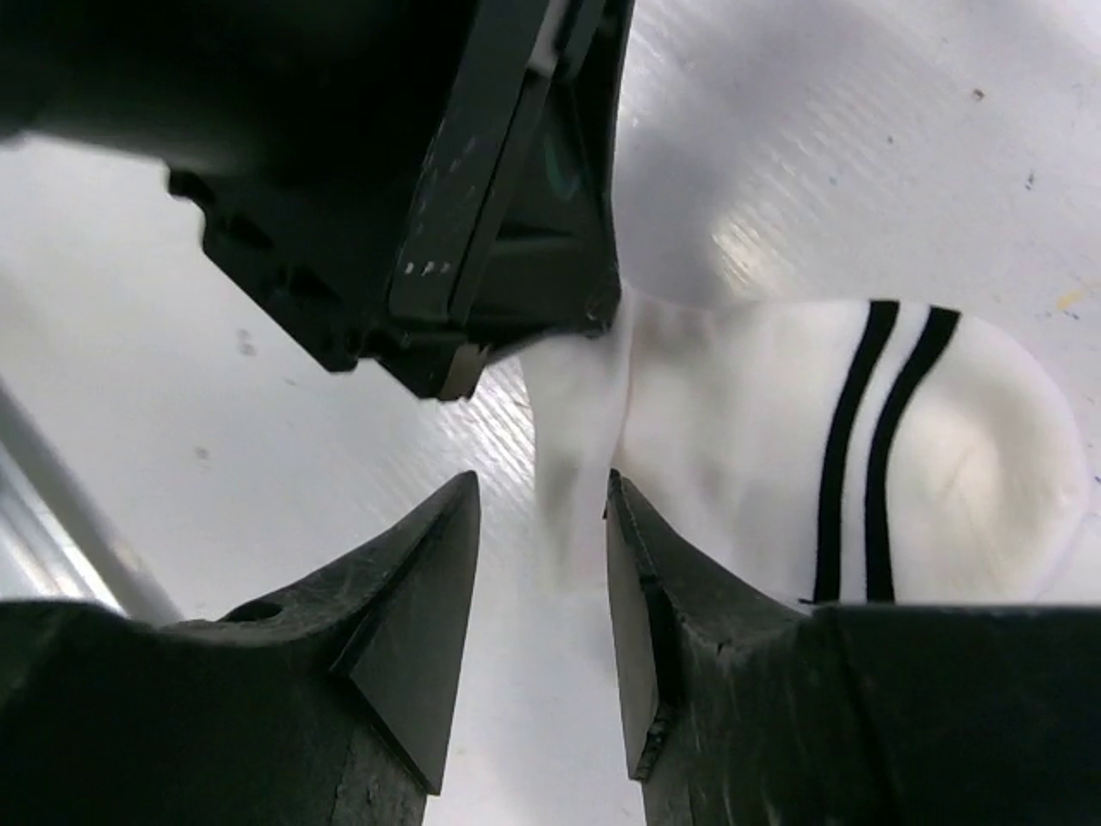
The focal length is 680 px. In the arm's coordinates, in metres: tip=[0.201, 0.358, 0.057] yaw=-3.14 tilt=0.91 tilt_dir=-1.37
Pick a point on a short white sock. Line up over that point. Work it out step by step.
Short white sock: pixel (823, 443)
Spot straight below the gripper: (587, 475)
Offset right in the image: about 0.064 m
Offset up in the image: about 0.010 m
Image right, in the arm's axes = (cos(yaw), sin(yaw)) = (cos(-3.14), sin(-3.14)) = (-1.000, -0.002)
Image up, in the arm's axes = (-sin(yaw), cos(yaw)) = (0.002, -1.000)
Move = offset right * image right + offset up * image up = 0.064 * (-1.000, -0.002) + 0.010 * (0.002, -1.000) = (-0.064, -0.010) m
Goal = tip + move = (0.201, 0.358) + (-0.064, -0.010) = (0.137, 0.348) m
Distance to move = sqrt((-0.064)^2 + (-0.010)^2) = 0.065 m
Lined up already (within 0.02 m)? 0.065 >= 0.02, so no
